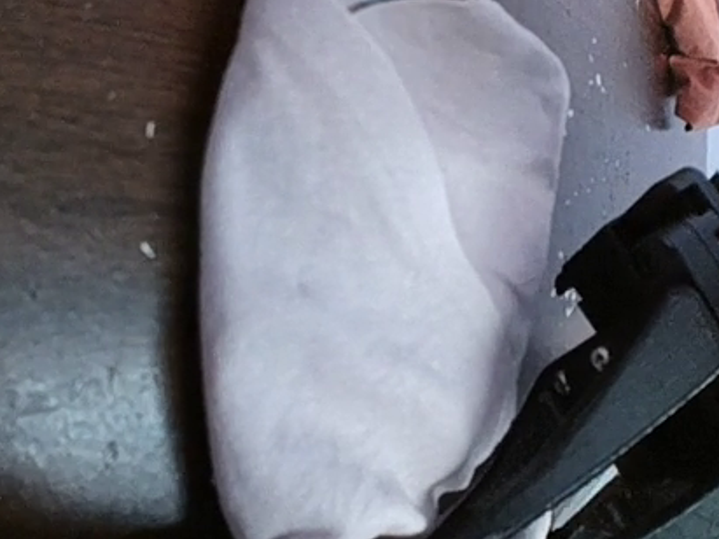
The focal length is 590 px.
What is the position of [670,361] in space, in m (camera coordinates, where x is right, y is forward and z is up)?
(0.062, 0.105, -0.017)

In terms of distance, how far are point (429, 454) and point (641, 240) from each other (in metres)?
0.068

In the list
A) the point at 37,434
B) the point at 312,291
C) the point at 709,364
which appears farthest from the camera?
the point at 709,364

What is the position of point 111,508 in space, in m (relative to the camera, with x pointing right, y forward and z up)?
(-0.032, 0.067, -0.030)

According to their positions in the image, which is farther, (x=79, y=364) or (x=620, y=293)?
(x=620, y=293)

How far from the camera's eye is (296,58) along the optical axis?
7.9 cm

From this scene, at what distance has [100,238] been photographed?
65mm

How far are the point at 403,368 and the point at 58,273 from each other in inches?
2.26

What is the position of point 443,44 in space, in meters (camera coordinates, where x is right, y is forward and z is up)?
(0.016, 0.107, 0.043)

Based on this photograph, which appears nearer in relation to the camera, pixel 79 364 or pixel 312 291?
pixel 79 364

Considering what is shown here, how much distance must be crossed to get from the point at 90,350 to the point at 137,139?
26mm

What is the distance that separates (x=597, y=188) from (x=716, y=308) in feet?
0.395

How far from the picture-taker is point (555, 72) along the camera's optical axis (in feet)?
0.422

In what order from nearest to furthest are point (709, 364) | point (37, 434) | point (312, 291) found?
point (37, 434) → point (312, 291) → point (709, 364)

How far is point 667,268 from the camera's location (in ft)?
0.370

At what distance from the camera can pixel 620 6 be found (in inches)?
9.43

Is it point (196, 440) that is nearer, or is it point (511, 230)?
point (196, 440)

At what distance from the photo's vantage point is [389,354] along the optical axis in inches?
3.74

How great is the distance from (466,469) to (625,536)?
0.036m

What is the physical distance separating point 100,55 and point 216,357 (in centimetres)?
4.1

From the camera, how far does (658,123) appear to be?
1.054 feet

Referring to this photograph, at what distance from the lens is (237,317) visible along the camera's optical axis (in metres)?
0.076

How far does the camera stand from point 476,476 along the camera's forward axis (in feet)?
0.359
